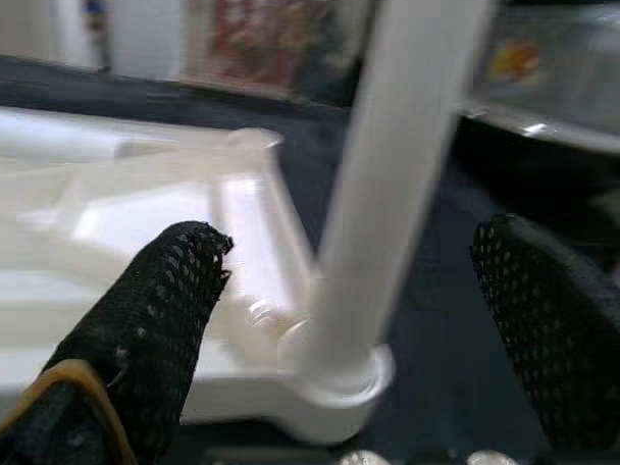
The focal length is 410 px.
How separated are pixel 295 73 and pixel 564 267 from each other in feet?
2.623

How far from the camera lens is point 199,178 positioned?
14.93 inches

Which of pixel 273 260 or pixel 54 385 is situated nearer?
pixel 54 385

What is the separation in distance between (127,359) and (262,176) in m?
0.350

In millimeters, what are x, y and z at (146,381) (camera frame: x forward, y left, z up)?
(62, 25, -23)

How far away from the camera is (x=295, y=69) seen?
79.8cm

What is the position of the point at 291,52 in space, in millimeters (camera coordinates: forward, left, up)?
(784, 36, 347)

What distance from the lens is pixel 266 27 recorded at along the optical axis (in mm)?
760

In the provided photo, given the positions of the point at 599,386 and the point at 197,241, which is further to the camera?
the point at 197,241

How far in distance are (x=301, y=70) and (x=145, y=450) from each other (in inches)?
32.10

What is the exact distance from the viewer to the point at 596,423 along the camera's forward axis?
0.200ft

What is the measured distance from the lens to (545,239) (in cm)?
8.0

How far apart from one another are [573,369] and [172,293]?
0.220 feet

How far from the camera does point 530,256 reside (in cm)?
7.7

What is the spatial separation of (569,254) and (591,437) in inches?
1.20

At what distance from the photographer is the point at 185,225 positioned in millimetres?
90

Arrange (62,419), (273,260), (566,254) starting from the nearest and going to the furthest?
(62,419) < (566,254) < (273,260)

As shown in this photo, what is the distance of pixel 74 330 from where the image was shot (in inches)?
2.42

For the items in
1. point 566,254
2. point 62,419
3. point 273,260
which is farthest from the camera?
point 273,260

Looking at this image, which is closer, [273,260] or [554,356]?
[554,356]

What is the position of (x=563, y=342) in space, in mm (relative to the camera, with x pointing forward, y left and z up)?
(66, -41, -18)

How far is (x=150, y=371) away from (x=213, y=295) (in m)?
0.030

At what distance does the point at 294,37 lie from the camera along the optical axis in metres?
0.772
